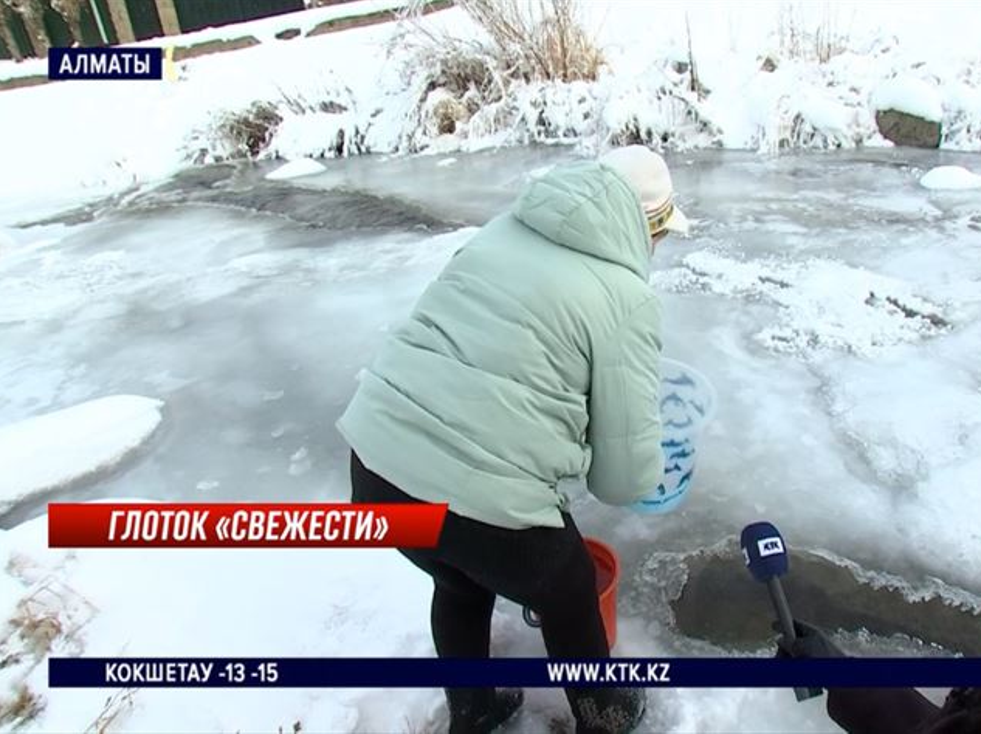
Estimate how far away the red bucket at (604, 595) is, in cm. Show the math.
Opposite edges: (608, 544), (608, 646)
Actual size ≈ 24.6 cm
Apparent size = 646 - 544 = 102 px
Focal length ≈ 790 px
Distance = focal length · actual size / apparent size = 790 · 24.6 / 102 = 190.5 cm
